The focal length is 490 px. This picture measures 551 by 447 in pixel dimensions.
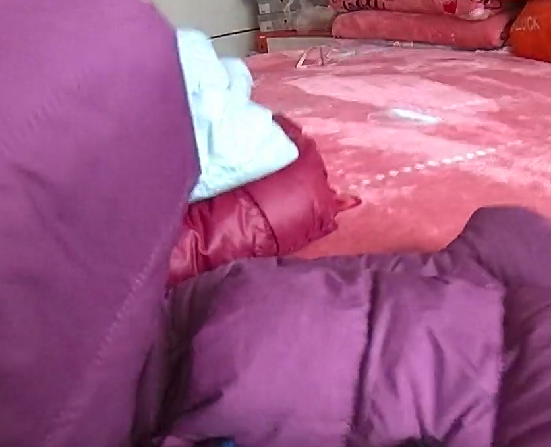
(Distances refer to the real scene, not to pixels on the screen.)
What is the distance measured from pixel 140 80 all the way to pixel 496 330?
0.13 meters

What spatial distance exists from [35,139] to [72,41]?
2.5cm

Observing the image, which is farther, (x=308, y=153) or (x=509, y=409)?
(x=308, y=153)

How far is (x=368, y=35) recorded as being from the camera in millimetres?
1405

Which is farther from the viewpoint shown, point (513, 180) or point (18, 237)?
point (513, 180)

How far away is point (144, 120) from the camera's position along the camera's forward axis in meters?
0.11

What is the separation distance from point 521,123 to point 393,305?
495 millimetres

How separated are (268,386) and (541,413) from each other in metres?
0.09

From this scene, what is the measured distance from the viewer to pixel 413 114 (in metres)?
0.59

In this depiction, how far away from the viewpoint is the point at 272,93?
796 mm

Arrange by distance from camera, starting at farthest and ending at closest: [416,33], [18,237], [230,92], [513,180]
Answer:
[416,33]
[513,180]
[230,92]
[18,237]

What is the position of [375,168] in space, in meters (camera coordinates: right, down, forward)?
(0.087, -0.050, 0.429)

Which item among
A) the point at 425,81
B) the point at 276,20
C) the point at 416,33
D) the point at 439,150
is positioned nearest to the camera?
the point at 439,150

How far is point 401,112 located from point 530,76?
16.41 inches

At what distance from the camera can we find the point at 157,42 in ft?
0.36

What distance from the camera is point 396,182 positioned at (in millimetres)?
399

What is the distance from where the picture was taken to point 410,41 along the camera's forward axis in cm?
131.8

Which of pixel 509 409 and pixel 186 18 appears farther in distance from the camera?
pixel 186 18

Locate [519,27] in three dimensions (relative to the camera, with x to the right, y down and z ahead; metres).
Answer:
(0.571, -0.523, 1.042)

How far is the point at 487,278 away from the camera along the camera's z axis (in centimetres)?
18.6

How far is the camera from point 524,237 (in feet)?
0.67

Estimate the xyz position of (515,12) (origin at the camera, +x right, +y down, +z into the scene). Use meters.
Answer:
(0.590, -0.588, 1.087)

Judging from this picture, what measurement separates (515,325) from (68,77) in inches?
6.01
